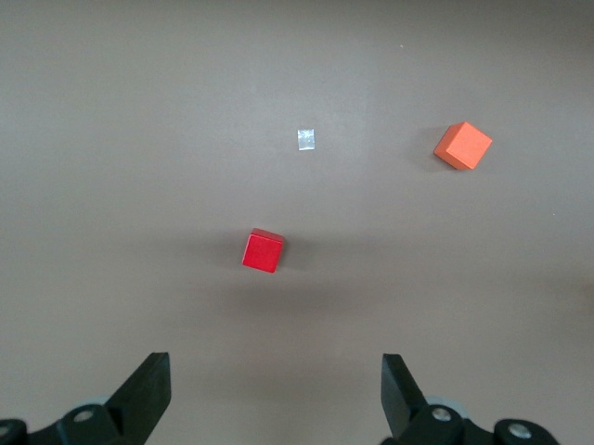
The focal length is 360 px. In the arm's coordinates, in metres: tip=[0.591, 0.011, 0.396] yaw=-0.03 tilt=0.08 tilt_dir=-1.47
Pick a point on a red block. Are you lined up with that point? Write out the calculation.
Red block: at (264, 245)
Where the gripper would land: (290, 222)
Error right in the image ≈ -0.036 m
Error up in the image ≈ -0.024 m
Image right, in the arm's axes = (cos(yaw), sin(yaw)) = (cos(-0.03), sin(-0.03)) = (1.000, -0.030)
Image up, in the arm's axes = (-sin(yaw), cos(yaw)) = (0.030, 1.000)
Move = error right × image right + error up × image up = -0.036 × (1.000, -0.030) + (-0.024) × (0.030, 1.000) = (-0.037, -0.023) m
Target = tip + move = (0.591, 0.011) + (-0.037, -0.023) = (0.554, -0.012) m
Distance to move = √((-0.037)² + (-0.023)²) = 0.044 m
Lined up (within 0.02 m)? 0.044 ≥ 0.02, so no
